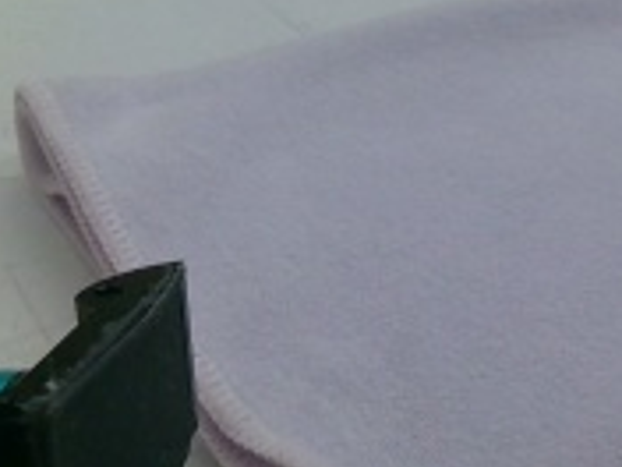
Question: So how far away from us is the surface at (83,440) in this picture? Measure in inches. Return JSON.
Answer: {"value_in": 2.8}

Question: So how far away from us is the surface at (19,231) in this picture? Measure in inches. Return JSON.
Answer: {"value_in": 8.2}

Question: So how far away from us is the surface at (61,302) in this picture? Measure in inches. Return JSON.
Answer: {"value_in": 7.4}

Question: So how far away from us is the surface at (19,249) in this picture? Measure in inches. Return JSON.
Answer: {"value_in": 8.0}

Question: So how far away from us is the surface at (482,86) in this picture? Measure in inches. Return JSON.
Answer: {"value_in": 10.3}

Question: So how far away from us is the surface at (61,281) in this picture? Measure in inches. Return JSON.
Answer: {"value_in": 7.7}

